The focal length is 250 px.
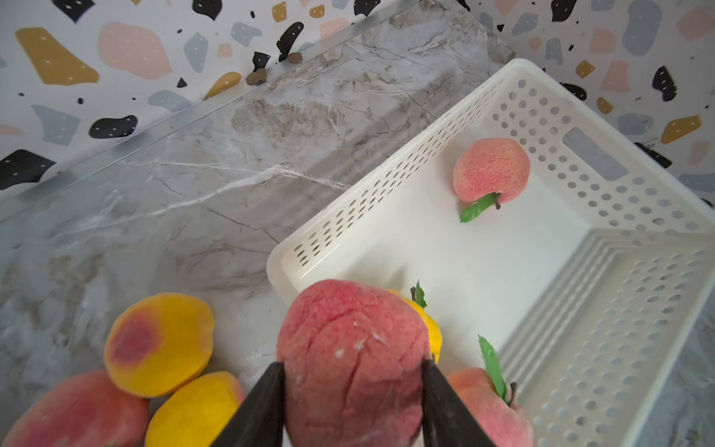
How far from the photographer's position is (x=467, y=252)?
28.5 centimetres

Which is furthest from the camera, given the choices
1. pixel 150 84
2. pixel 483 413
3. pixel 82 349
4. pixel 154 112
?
pixel 154 112

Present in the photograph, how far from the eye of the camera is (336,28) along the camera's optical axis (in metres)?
0.398

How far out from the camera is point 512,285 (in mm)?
279

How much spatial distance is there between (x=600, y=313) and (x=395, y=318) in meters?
0.308

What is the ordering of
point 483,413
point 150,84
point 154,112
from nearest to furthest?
point 483,413 → point 150,84 → point 154,112

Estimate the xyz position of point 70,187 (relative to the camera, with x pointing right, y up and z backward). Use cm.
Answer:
(-30.5, 4.6, -27.1)

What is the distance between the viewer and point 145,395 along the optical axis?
0.588 feet

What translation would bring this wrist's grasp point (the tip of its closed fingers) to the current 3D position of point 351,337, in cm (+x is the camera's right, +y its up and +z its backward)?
(-0.1, 1.9, 1.4)

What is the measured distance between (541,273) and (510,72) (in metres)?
0.212

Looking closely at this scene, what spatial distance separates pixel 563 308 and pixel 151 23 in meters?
0.519

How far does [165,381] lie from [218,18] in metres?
0.349

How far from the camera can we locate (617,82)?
1.212 feet

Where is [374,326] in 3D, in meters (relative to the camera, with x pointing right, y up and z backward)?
(0.007, -0.030, -0.085)

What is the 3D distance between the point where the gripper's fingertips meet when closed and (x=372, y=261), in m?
0.178

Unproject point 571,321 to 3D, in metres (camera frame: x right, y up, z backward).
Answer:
(0.237, -0.091, -0.272)

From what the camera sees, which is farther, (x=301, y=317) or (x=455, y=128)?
(x=455, y=128)

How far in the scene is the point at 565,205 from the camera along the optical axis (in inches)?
12.37

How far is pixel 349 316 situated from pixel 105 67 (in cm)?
35.6

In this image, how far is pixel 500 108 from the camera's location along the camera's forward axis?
0.310 metres

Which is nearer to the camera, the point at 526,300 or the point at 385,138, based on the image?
the point at 526,300

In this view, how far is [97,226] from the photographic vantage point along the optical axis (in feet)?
0.856

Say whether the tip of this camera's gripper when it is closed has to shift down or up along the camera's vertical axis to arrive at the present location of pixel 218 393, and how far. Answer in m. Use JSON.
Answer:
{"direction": "down", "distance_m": 0.060}

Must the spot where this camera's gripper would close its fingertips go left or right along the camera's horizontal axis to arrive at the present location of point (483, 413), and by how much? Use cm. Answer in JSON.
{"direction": "right", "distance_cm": 9.4}

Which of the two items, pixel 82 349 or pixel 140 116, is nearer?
pixel 82 349

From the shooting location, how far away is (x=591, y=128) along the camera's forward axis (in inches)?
10.07

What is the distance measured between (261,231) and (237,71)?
0.748 ft
